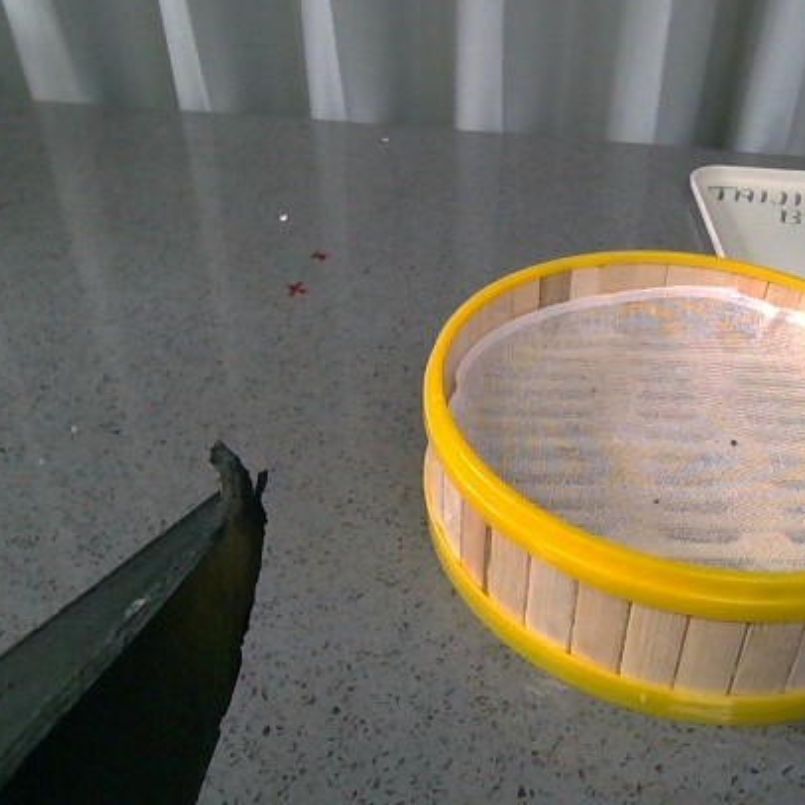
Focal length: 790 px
If I want the fingers aimed exactly at the bamboo steamer, how do I shift them without going forward? Answer in centimetres.
=> Needs 3.6 centimeters to the right and 13.3 centimeters down to point at the bamboo steamer.
find the forward offset of the bamboo steamer from the fingertips along the gripper's pointing direction
Answer in centimetres.
=> Around 8.9 centimeters forward.
